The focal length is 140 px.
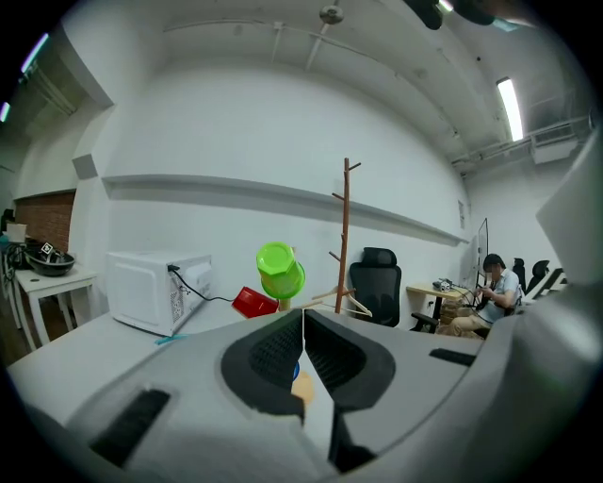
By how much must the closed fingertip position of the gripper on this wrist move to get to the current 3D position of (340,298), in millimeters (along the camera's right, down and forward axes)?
(236, 312, 723)

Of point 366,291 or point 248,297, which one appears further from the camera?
point 366,291

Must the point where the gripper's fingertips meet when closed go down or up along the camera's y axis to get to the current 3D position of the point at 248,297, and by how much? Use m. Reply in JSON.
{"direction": "down", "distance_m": 0.054}

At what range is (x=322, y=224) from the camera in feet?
3.69

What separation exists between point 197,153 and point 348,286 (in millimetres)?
1526

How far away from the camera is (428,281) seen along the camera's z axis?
1565mm

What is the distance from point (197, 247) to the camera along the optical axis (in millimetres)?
855

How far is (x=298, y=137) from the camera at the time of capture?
3.065ft

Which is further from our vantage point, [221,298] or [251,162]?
[251,162]

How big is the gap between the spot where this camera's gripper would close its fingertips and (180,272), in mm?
516

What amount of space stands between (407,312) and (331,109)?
2.39m

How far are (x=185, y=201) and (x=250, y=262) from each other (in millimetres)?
657

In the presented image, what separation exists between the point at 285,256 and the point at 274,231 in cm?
86.3

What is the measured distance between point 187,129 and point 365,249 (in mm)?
1714

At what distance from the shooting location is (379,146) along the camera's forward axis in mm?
1165

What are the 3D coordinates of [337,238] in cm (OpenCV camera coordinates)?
(30.1, -1.6, 115.8)

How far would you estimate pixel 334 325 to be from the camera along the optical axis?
7.9 cm

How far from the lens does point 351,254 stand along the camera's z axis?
1.19m

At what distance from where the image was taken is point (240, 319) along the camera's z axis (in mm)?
556

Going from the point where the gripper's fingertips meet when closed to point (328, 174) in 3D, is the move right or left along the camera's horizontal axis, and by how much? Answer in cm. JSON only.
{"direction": "right", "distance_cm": 19.1}

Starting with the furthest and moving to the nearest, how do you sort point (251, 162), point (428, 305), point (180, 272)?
point (428, 305), point (251, 162), point (180, 272)

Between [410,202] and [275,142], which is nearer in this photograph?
[275,142]

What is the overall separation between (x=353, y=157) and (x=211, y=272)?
132.3cm

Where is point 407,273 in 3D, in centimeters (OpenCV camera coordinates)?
(123.7, 38.6, 141.5)

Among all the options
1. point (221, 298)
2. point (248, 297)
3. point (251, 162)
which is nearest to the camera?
point (248, 297)

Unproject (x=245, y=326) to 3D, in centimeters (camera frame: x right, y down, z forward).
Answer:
(-3.5, 5.4, 7.7)

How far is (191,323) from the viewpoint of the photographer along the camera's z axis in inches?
16.92
